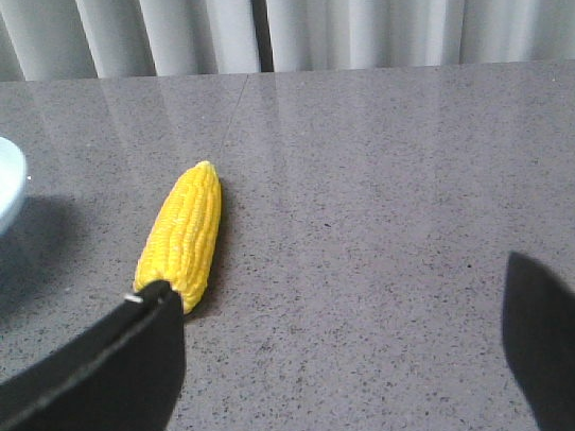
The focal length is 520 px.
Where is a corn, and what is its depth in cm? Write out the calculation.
Pixel: (177, 252)
Edge pixels: (156, 221), (215, 245)
Size in pixels = √((215 − 156)² + (245 − 221)²) = 64 px
Physical size ≈ 4.8 cm
Distance = focal length × physical size / size in pixels = 520 × 4.8 / 64 = 39.0 cm
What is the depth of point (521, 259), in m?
0.125
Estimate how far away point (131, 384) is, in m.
0.090
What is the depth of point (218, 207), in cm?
44.9
